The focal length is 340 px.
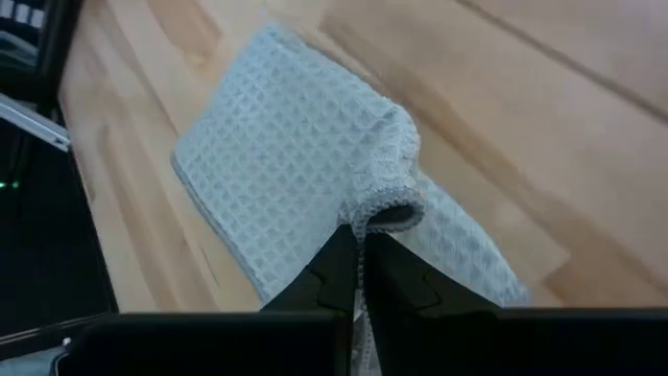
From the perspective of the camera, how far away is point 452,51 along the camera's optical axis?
135mm

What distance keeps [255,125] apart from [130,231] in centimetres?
21.4

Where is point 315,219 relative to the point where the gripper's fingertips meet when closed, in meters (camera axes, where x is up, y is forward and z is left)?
(0.004, 0.047, 0.018)

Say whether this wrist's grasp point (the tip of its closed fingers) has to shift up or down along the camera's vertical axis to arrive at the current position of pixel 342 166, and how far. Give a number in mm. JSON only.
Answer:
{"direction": "up", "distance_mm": 28}

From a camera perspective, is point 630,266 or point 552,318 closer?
point 552,318

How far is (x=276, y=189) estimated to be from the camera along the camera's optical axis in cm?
17.2

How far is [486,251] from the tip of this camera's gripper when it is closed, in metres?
0.047

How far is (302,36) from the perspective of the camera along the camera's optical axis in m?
0.188

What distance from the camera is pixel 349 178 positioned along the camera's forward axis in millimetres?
147

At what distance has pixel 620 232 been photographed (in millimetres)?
101

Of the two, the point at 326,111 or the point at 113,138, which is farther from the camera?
the point at 113,138

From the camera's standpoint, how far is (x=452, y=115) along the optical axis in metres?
0.135

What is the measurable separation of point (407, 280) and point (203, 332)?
0.147 ft

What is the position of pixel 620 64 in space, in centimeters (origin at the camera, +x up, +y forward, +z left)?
(3.8, 10.3, -8.8)

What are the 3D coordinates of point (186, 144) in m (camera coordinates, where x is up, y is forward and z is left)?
(0.027, 0.212, 0.091)

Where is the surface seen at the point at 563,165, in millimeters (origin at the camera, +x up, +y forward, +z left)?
(7, 111, -76)

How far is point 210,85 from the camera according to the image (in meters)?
0.246

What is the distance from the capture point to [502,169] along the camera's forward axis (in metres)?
0.122

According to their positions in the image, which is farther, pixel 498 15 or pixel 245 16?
pixel 245 16

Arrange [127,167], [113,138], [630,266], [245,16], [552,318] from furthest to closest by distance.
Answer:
[113,138]
[127,167]
[245,16]
[630,266]
[552,318]

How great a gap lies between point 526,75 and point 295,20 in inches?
5.07

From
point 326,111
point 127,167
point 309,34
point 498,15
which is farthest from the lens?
point 127,167

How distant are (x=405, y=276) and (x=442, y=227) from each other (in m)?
0.064

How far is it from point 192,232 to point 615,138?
24.6cm

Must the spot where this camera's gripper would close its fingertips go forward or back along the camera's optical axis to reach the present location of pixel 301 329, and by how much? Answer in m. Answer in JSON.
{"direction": "back", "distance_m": 0.074}

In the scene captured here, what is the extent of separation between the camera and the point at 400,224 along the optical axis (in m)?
0.110
